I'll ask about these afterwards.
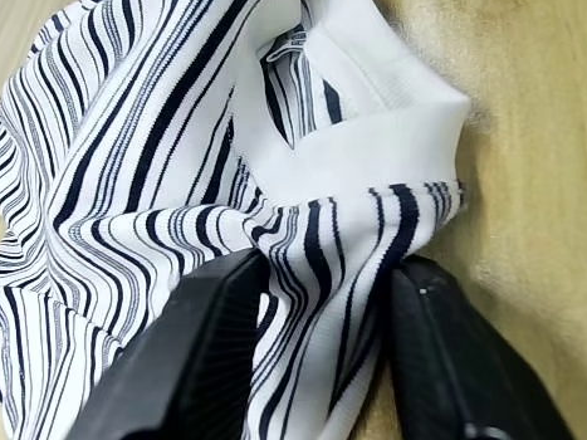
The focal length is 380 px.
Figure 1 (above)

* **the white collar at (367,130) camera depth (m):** 0.100
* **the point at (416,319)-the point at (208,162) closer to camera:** point at (416,319)
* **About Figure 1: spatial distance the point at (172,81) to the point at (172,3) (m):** 0.031
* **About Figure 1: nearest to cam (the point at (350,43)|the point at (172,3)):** point at (350,43)
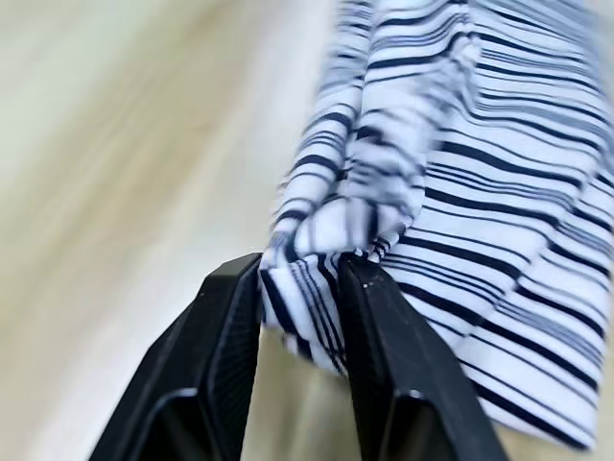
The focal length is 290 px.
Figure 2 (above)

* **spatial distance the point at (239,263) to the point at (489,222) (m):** 0.102
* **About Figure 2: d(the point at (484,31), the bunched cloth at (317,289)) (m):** 0.188
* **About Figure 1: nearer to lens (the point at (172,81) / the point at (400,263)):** point at (400,263)
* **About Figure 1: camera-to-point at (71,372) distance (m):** 0.156
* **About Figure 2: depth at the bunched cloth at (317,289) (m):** 0.087
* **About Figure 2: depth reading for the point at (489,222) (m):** 0.119
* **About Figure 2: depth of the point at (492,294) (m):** 0.109
